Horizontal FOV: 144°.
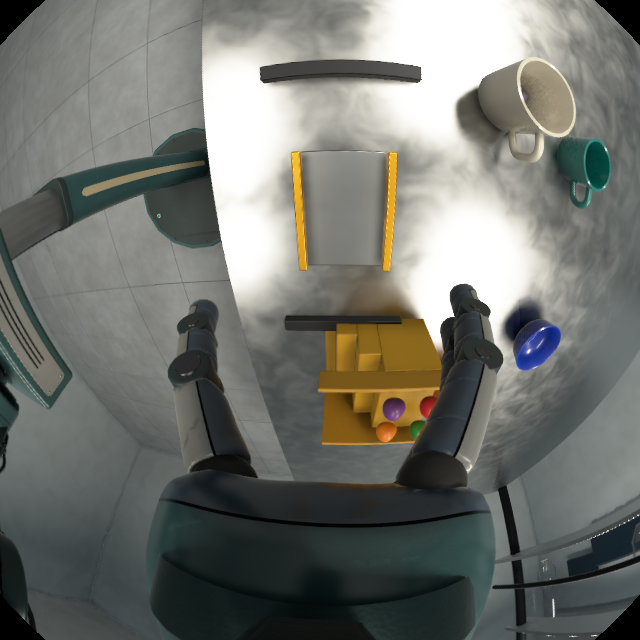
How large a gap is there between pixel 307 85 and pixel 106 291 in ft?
6.75

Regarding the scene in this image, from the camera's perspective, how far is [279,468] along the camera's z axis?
304.0 centimetres

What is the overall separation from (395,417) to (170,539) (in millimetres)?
293

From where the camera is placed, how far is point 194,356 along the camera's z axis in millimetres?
82

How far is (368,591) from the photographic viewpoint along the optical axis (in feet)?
0.06

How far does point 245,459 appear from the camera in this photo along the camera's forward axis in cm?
6.1

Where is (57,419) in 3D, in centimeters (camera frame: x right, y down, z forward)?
(-333.3, 126.3, 179.3)

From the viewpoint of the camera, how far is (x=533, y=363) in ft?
1.23

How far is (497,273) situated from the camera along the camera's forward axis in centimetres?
32.1

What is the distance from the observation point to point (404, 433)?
0.37m

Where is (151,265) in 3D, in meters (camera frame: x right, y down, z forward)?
(-1.054, -0.341, 1.323)

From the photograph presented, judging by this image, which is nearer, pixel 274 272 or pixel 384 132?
pixel 384 132

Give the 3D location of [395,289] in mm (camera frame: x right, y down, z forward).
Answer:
(109, -44, 355)

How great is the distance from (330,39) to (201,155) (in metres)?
0.75

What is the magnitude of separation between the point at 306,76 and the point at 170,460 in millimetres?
4709

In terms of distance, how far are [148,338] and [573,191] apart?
233.0 cm

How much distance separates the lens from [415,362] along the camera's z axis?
307mm

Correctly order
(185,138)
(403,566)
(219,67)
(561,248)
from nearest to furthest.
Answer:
1. (403,566)
2. (219,67)
3. (561,248)
4. (185,138)

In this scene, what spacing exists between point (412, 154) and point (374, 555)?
33.2cm

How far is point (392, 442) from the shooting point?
35.5 centimetres

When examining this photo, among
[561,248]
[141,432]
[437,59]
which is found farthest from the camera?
[141,432]

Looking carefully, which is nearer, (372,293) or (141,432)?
(372,293)

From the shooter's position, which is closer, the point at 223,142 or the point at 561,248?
the point at 223,142
